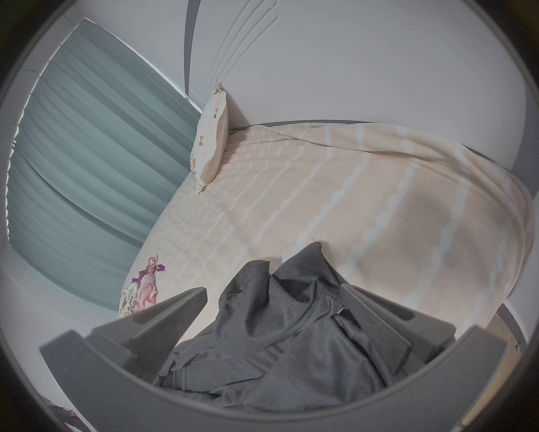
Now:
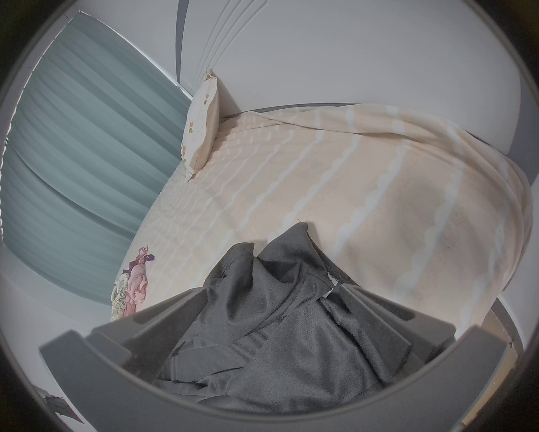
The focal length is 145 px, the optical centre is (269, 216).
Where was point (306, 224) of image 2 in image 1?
[319, 244]
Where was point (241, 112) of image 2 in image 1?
[249, 125]
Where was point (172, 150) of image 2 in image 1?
[181, 160]
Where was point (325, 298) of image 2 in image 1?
[338, 314]
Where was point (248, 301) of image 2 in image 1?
[265, 317]
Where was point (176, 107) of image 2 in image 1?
[185, 118]
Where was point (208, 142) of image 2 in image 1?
[218, 155]
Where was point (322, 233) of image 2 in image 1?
[335, 252]
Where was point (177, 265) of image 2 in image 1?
[189, 277]
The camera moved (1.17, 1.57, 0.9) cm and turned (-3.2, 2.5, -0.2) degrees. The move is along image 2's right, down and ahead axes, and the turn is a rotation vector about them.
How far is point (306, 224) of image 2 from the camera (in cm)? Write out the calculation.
Same point in image 1: (319, 244)
Lens distortion: small
Without the rotation = (319, 244) rotated by (3.2, -2.5, 0.2) degrees = (312, 236)
Shift in y = 236 - 224 = 12 px
Pixels from centre = 236 - 216 = 20 px
Depth = (focal length * move down - pixels from centre * move ahead) / shift = (145 * 1.57 - 20 * 0.9) / 12 = (227.65 - 18) / 12 = 209.65 / 12 = 17.5 cm
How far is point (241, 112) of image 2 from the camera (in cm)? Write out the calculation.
Same point in image 1: (249, 125)
Lens distortion: too large to triangulate
Depth by eye: about 55.5 cm
